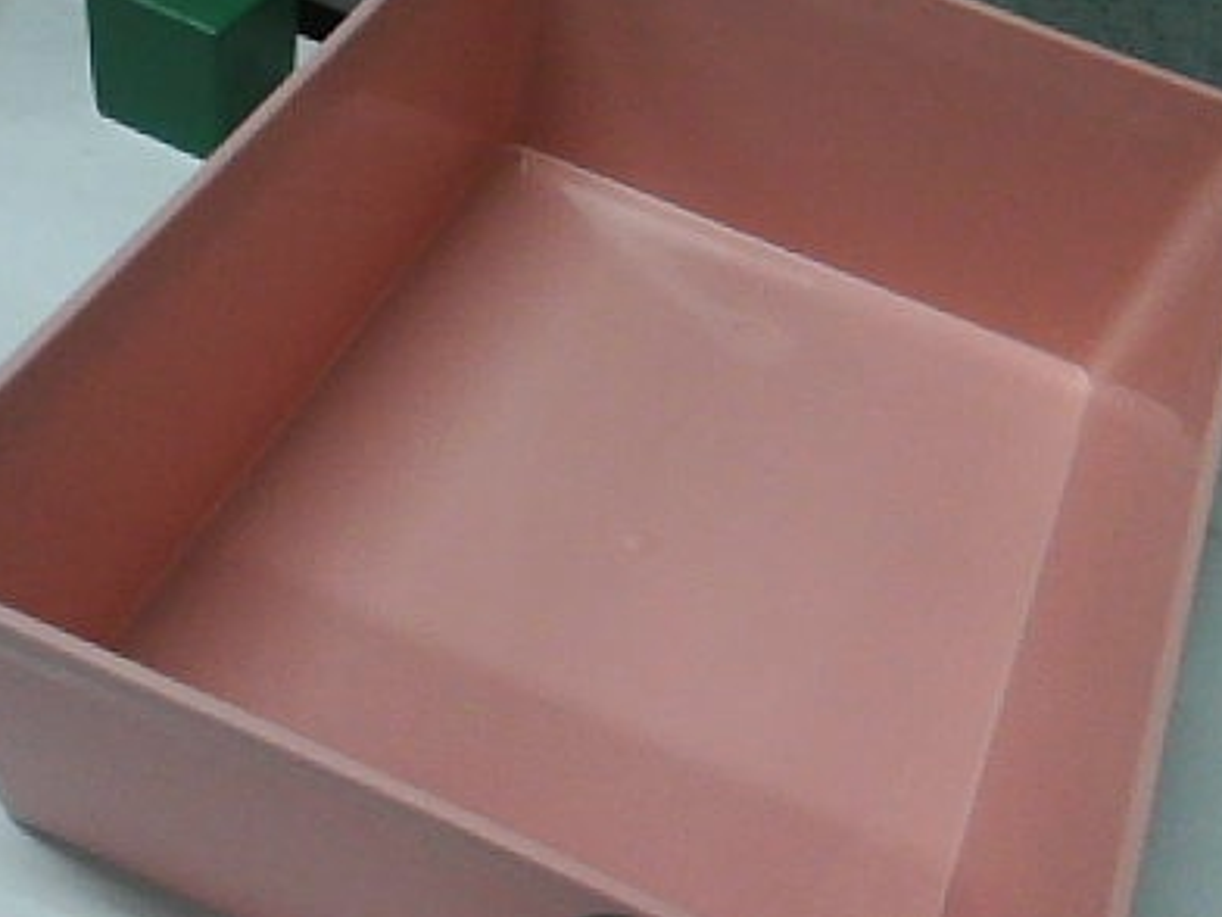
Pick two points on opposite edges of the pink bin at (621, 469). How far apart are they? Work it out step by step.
True span ≈ 23.7 cm
Edges: (83, 292), (1169, 689)
Span in the image = √((1169 − 83)² + (689 − 292)²) = 1156 px
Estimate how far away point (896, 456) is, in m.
0.48
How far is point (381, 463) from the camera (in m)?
0.44
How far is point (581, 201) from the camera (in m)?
0.52
